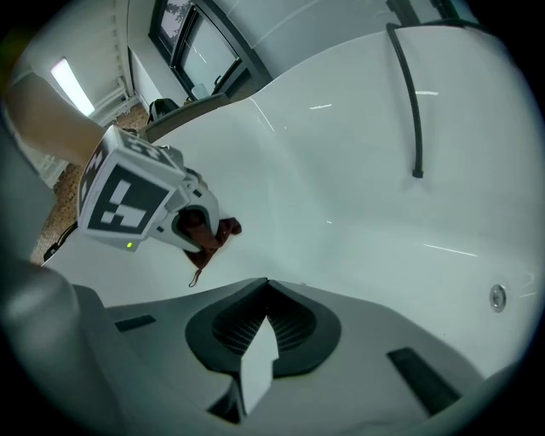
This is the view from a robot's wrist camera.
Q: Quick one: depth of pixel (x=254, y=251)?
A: 11.1 inches.
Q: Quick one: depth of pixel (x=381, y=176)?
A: 8.7 inches.
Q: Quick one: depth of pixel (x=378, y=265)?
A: 9.5 inches.
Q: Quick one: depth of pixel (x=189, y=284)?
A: 8.5 inches.
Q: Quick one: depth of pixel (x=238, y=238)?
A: 10.5 inches.
